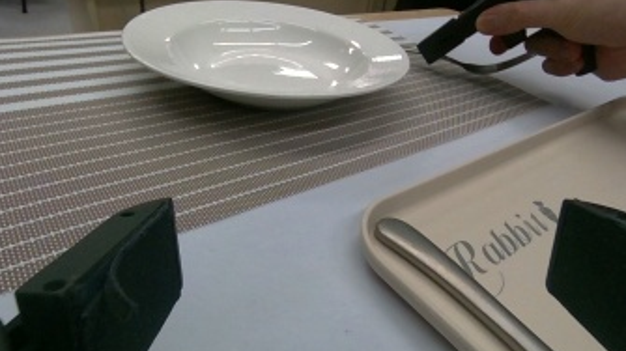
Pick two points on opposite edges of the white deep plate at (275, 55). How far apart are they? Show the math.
True size ≈ 19.7 cm
Opposite edges: (124, 41), (405, 69)
Size in pixels = √((405 − 124)² + (69 − 41)²) = 282 px
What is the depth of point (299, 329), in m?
0.156
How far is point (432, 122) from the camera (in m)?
0.315
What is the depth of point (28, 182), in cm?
20.1
